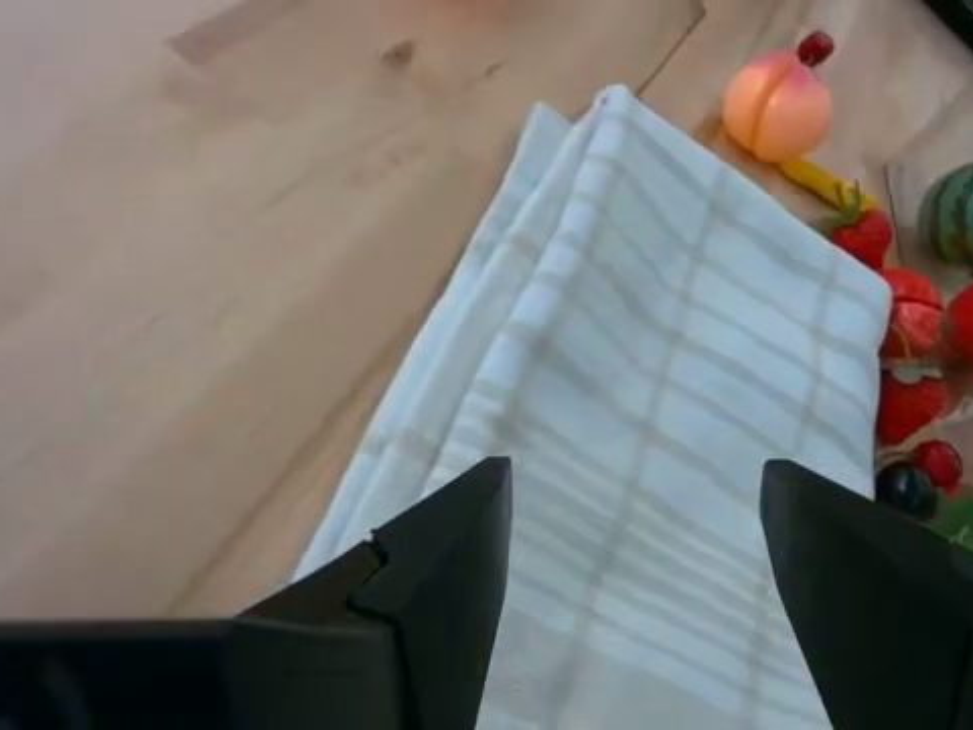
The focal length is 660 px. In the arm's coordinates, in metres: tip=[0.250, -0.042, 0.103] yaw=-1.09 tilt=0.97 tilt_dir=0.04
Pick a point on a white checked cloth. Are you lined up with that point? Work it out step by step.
White checked cloth: pixel (643, 353)
Where the gripper would land if lowered straight down: (425, 586)
Error right in the image ≈ 0.058 m
Error up in the image ≈ 0.079 m
Image right, in the arm's axes = (cos(yaw), sin(yaw)) = (cos(-1.09), sin(-1.09)) = (0.462, -0.887)
Image up, in the arm's axes = (-sin(yaw), cos(yaw)) = (0.887, 0.462)
Move = error right × image right + error up × image up = 0.058 × (0.462, -0.887) + 0.079 × (0.887, 0.462) = (0.097, -0.015) m
Target = tip + move = (0.250, -0.042) + (0.097, -0.015) = (0.347, -0.057) m
Distance to move = √(0.097² + (-0.015)²) = 0.098 m
Lined up (within 0.02 m)? 0.098 ≥ 0.02, so no
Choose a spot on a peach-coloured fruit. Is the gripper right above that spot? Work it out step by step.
Peach-coloured fruit: pixel (779, 94)
Where the gripper would land if lowered straight down: (425, 586)
Error right in the image ≈ 0.134 m
Error up in the image ≈ 0.238 m
Image right, in the arm's axes = (cos(yaw), sin(yaw)) = (cos(-1.09), sin(-1.09)) = (0.462, -0.887)
Image up, in the arm's axes = (-sin(yaw), cos(yaw)) = (0.887, 0.462)
Move = error right × image right + error up × image up = 0.134 × (0.462, -0.887) + 0.238 × (0.887, 0.462) = (0.273, -0.009) m
Target = tip + move = (0.250, -0.042) + (0.273, -0.009) = (0.523, -0.051) m
Distance to move = √(0.273² + (-0.009)²) = 0.273 m
Lined up (within 0.02 m)? 0.273 ≥ 0.02, so no
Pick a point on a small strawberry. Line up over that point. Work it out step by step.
Small strawberry: pixel (860, 232)
Where the gripper would land if lowered straight down: (425, 586)
Error right in the image ≈ 0.194 m
Error up in the image ≈ 0.185 m
Image right, in the arm's axes = (cos(yaw), sin(yaw)) = (cos(-1.09), sin(-1.09)) = (0.462, -0.887)
Image up, in the arm's axes = (-sin(yaw), cos(yaw)) = (0.887, 0.462)
Move = error right × image right + error up × image up = 0.194 × (0.462, -0.887) + 0.185 × (0.887, 0.462) = (0.254, -0.087) m
Target = tip + move = (0.250, -0.042) + (0.254, -0.087) = (0.504, -0.129) m
Distance to move = √(0.254² + (-0.087)²) = 0.268 m
Lined up already (within 0.02 m)? 0.268 ≥ 0.02, so no
